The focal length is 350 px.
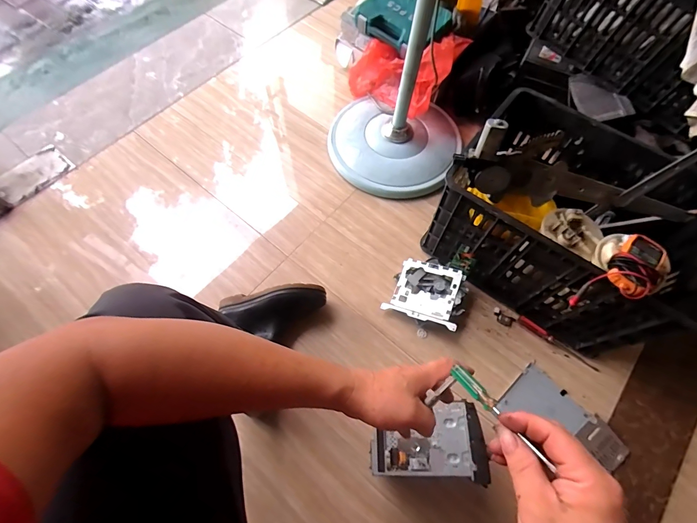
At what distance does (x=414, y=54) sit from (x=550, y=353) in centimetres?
75.8

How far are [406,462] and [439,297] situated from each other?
0.365 meters

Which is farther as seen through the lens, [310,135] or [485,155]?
[310,135]

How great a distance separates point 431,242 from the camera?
0.893 m

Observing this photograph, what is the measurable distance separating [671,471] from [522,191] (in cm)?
65.6

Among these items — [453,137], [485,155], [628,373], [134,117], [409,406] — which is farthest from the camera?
[134,117]

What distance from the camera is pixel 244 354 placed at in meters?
0.307

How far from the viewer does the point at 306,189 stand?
986mm

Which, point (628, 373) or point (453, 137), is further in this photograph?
point (453, 137)

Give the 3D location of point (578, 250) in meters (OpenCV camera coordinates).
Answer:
(0.443, -0.021, 0.675)

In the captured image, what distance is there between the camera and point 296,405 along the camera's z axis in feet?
1.100

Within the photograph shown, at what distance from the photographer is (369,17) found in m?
1.085

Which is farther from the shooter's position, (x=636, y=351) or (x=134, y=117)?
(x=134, y=117)

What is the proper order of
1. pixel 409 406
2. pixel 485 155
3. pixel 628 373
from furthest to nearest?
pixel 628 373 > pixel 485 155 > pixel 409 406

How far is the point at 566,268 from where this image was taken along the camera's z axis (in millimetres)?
649

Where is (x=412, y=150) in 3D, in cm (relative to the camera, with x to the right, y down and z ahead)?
(19.0, -33.0, 104.0)

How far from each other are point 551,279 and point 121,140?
4.031ft

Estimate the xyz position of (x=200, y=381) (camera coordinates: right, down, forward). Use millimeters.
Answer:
(-121, 98, 285)

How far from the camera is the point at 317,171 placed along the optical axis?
1.036 meters

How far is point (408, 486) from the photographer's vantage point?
686 mm

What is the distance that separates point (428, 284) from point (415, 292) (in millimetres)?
42

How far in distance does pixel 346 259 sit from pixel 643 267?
1.955 ft

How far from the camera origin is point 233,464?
43.0 cm
